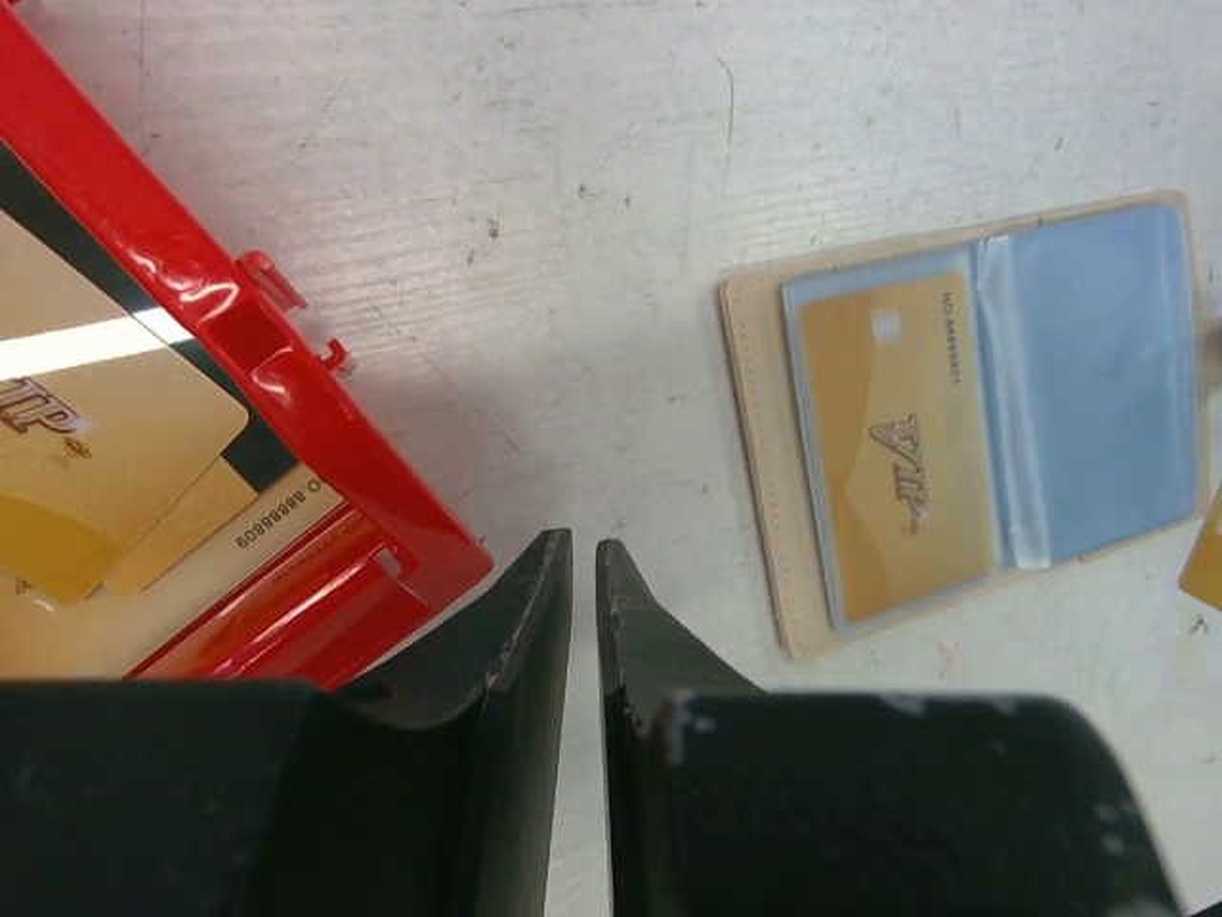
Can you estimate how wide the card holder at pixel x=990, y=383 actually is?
9.9 centimeters
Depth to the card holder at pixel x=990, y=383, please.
20.8 centimeters
